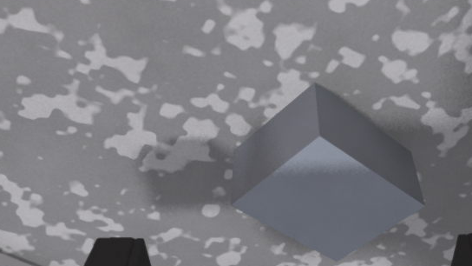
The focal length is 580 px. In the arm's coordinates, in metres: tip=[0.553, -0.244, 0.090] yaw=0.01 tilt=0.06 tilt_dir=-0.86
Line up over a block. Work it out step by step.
Block: at (324, 176)
Going straight down, the gripper lands at: (298, 186)
Gap right in the image ≈ 0.007 m
Gap up in the image ≈ 0.004 m
Image right, in the arm's axes = (cos(yaw), sin(yaw)) = (cos(0.01), sin(0.01)) = (1.000, 0.010)
Image up, in the arm's axes = (-sin(yaw), cos(yaw)) = (-0.010, 1.000)
Move = gap right · image right + gap up · image up = 0.007 · (1.000, 0.010) + 0.004 · (-0.010, 1.000) = (0.007, 0.004) m
Goal = tip + move = (0.553, -0.244) + (0.007, 0.004) = (0.560, -0.240) m
Length of the move = √(0.007² + 0.004²) = 0.008 m
Lined up already (within 0.02 m)? 0.008 < 0.02, so yes
